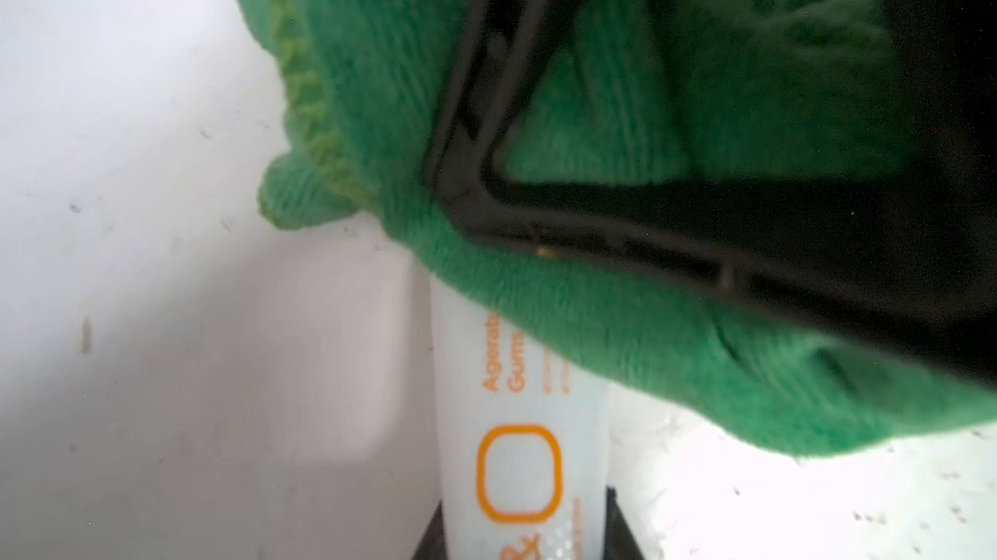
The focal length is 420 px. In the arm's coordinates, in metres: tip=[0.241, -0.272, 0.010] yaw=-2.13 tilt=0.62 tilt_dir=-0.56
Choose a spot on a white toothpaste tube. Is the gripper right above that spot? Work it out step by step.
White toothpaste tube: at (553, 543)
Spot straight below the gripper: (520, 504)
Offset right in the picture ~ 0.005 m
Offset up in the picture ~ 0.005 m (measured parallel to the ground, though from here the point appears below the landing spot)
Picture right, in the arm's axes = (cos(yaw), sin(yaw)) = (cos(-2.13), sin(-2.13)) = (-0.531, -0.848)
Picture up, in the arm's axes = (-sin(yaw), cos(yaw)) = (0.848, -0.531)
Move = offset right * picture right + offset up * picture up = 0.005 * (-0.531, -0.848) + 0.005 * (0.848, -0.531) = (0.002, -0.007) m
Goal = tip + move = (0.241, -0.272) + (0.002, -0.007) = (0.243, -0.279) m
Distance to move = sqrt(0.002**2 + (-0.007)**2) = 0.007 m
Lined up (within 0.02 m)? 0.007 < 0.02, so yes
